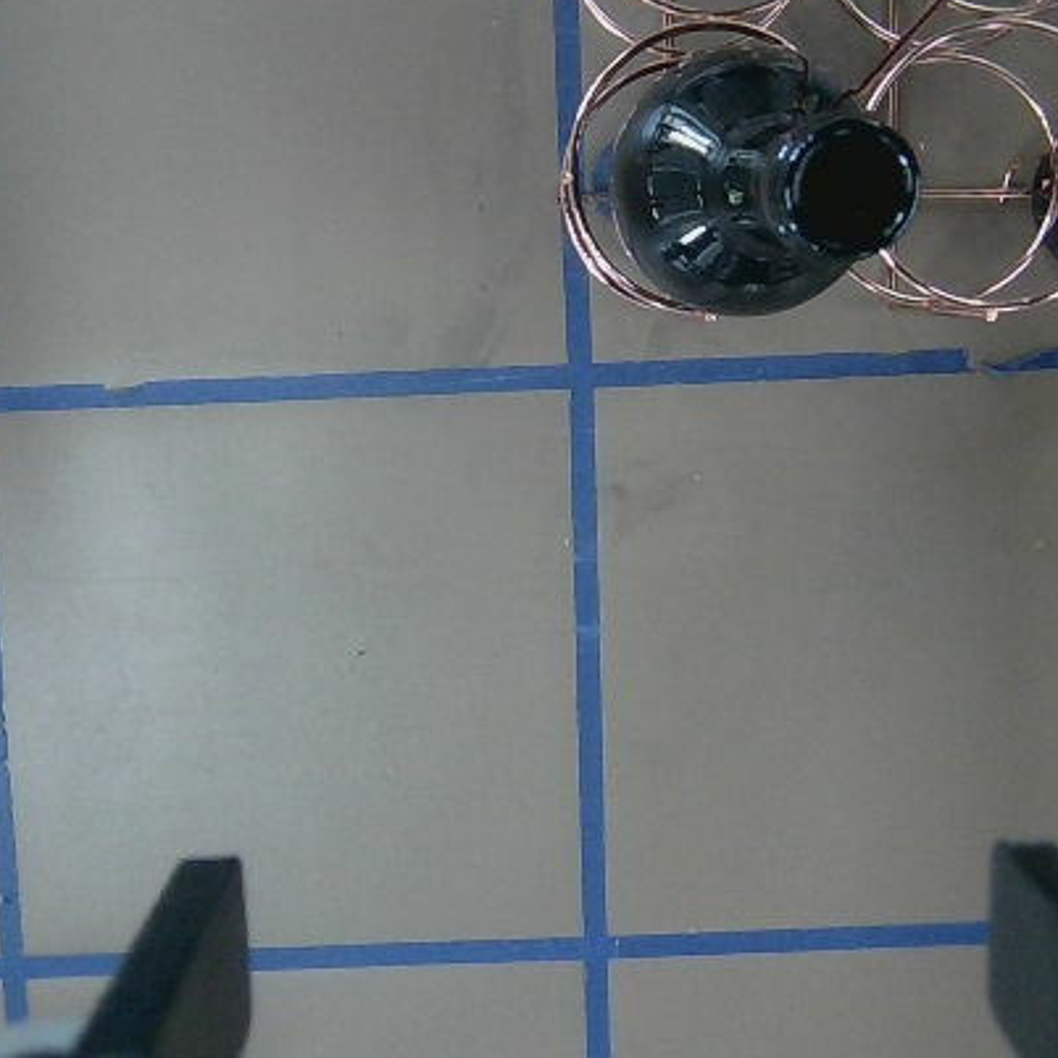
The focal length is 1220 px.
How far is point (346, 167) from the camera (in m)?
0.476
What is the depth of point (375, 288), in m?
0.481
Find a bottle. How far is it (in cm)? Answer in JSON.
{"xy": [785, 222], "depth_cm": 23.2}
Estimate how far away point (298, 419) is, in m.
0.486
